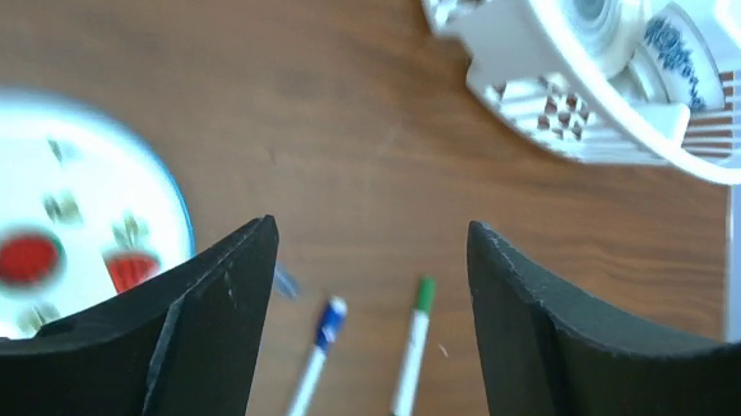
What direction should the gripper shift laterally to get farther from the green cap located at column 427, row 285?
left
Direction to move the blue cap located at column 330, row 323 so it's aligned with the gripper (right/left, image frame)?
right
